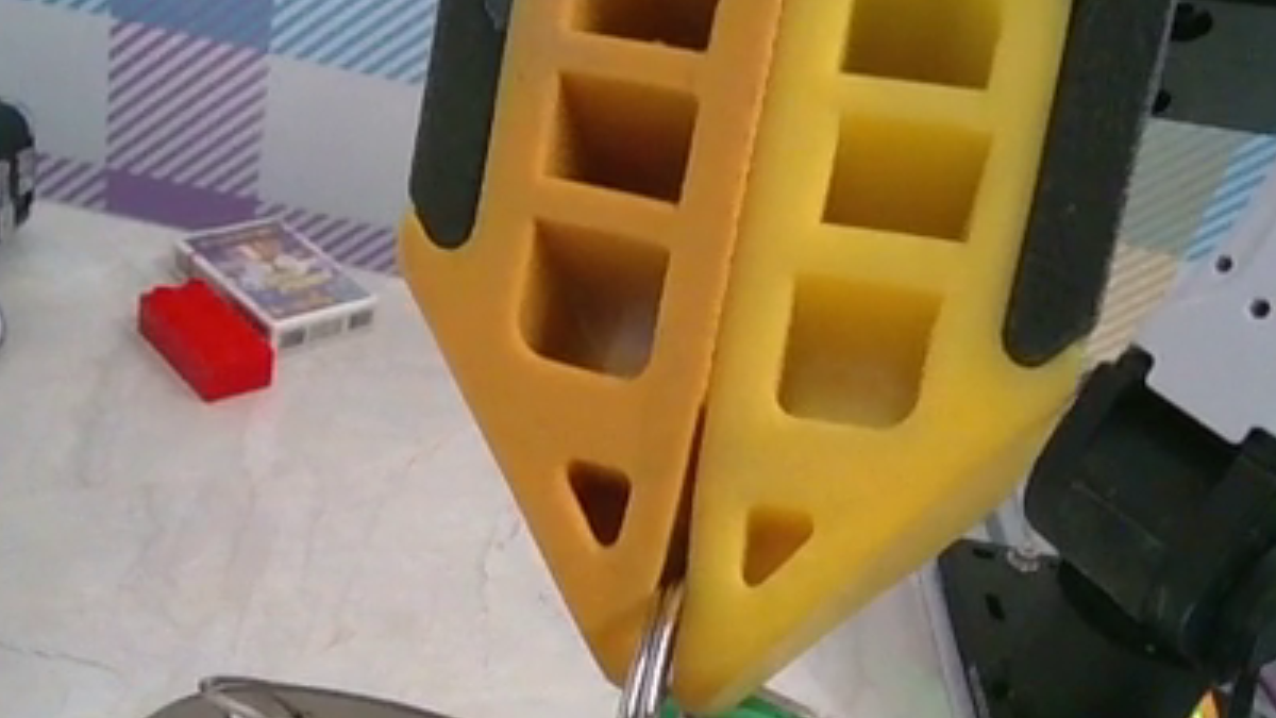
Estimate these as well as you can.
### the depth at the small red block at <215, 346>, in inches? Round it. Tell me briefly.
The small red block at <215, 346> sits 21 in from the camera.

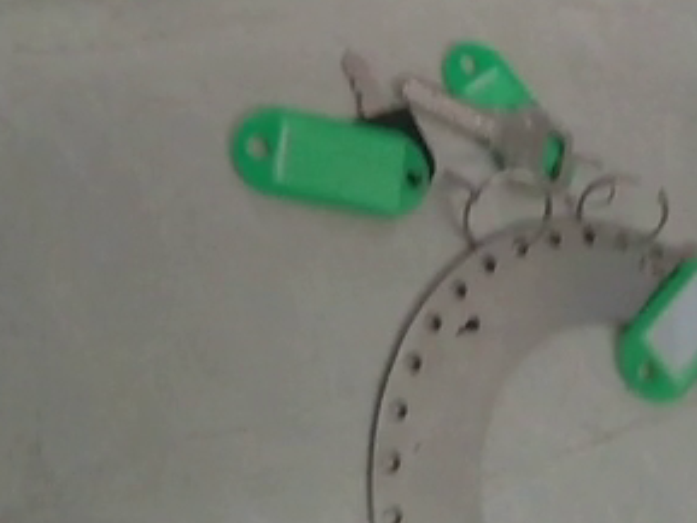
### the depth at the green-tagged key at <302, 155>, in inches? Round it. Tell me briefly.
The green-tagged key at <302, 155> sits 9 in from the camera.

